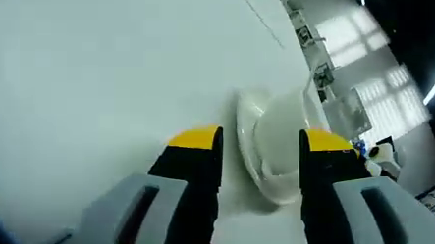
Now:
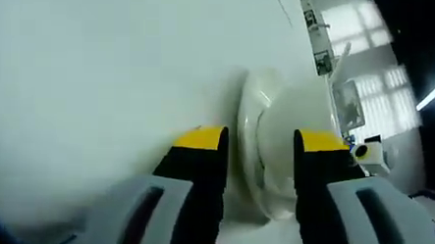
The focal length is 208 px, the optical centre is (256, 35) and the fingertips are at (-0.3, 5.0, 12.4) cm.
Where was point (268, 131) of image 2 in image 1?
[263, 137]
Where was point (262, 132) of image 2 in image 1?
[258, 138]
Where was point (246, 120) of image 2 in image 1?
[243, 130]
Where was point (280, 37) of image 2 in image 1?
[271, 60]
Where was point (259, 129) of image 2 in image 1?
[255, 136]
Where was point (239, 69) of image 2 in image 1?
[233, 88]
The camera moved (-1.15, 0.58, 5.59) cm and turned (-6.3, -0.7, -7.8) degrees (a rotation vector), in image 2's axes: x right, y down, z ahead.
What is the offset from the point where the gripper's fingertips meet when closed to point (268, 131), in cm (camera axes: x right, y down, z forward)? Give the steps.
Match in image 1: (263, 137)
Lens distortion: too large to triangulate
Depth by eye ≈ 13.3 cm
Right of the camera ≈ 0.9 cm
Down from the camera ≈ 6.6 cm
From the fingertips = (right, down, depth) - fingertips = (0.9, 6.6, 13.3) - (-0.3, 5.0, 12.4) = (1.2, 1.6, 0.9) cm
Would the fingertips close on that exact spot? maybe
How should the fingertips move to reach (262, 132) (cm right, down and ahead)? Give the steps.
Match in image 1: (258, 138)
Lens distortion: too large to triangulate
Depth by eye ≈ 13.5 cm
Right of the camera ≈ 0.5 cm
Down from the camera ≈ 6.8 cm
From the fingertips = (right, down, depth) - fingertips = (0.5, 6.8, 13.5) - (-0.3, 5.0, 12.4) = (0.8, 1.8, 1.1) cm
Would the fingertips close on that exact spot? maybe
